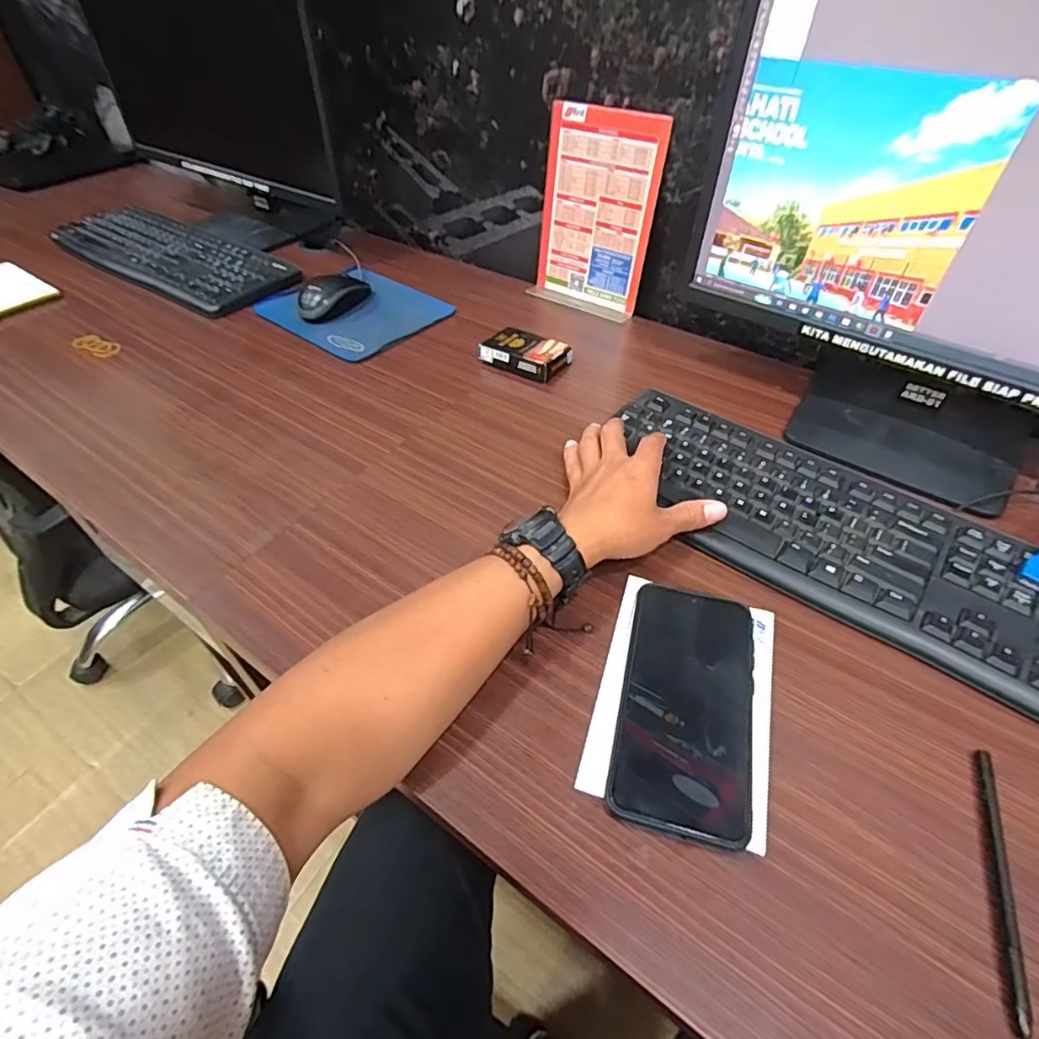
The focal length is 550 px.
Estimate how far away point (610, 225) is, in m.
0.655
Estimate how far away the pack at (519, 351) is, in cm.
62.7
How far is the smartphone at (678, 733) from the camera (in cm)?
35.2
